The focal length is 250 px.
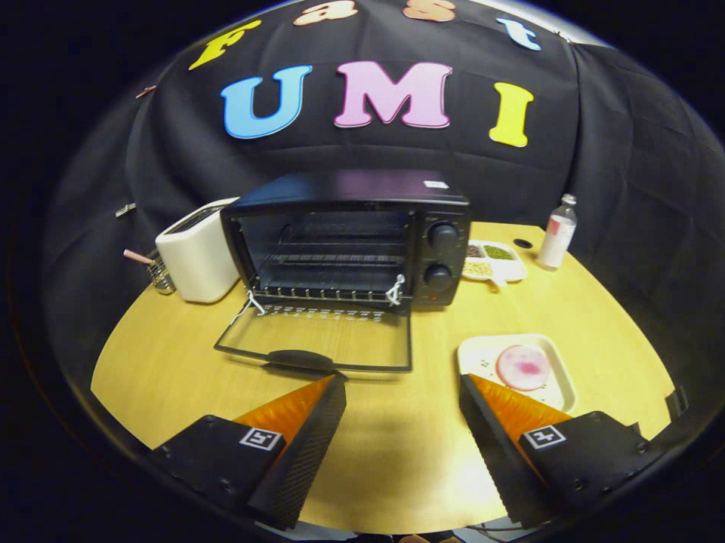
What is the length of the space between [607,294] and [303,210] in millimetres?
614

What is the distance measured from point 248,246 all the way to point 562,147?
109.8 centimetres

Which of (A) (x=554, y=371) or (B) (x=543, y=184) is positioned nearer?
(A) (x=554, y=371)

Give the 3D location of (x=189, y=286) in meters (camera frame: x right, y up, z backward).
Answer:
(-0.317, -0.025, -0.367)

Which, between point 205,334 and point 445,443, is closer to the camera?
point 445,443

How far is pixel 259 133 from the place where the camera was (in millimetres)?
624

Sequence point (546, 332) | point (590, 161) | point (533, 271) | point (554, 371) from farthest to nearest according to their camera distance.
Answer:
1. point (590, 161)
2. point (533, 271)
3. point (546, 332)
4. point (554, 371)

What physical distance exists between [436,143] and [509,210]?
1.339 feet

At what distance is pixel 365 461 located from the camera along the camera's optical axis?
0.18 metres

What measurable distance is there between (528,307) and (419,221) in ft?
0.88

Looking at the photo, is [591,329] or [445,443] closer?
[445,443]

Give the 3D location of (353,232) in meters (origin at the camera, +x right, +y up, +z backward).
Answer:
(-0.019, 0.091, -0.503)

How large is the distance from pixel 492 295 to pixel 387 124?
0.64 metres

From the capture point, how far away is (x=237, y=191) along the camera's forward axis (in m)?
0.73

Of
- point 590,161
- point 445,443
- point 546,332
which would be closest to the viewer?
point 445,443

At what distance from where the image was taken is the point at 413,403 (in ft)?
0.80

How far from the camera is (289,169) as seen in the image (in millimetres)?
709

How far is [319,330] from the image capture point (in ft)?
1.17

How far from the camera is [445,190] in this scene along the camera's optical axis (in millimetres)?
302

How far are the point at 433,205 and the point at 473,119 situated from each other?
0.65 m

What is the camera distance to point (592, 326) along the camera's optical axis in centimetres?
28.2

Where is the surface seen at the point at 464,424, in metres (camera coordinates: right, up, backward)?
(0.105, -0.196, -0.208)

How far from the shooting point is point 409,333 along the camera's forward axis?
0.32 metres
